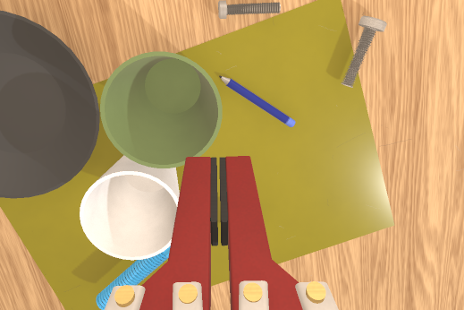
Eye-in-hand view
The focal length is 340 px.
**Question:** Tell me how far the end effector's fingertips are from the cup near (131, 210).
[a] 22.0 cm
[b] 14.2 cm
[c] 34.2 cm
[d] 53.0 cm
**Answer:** [a]

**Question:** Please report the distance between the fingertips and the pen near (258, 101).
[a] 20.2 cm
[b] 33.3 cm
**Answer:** [a]

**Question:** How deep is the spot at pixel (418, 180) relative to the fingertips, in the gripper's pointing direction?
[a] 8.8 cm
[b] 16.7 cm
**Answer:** [b]

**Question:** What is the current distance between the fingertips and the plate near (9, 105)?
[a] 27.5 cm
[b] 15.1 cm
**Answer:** [a]

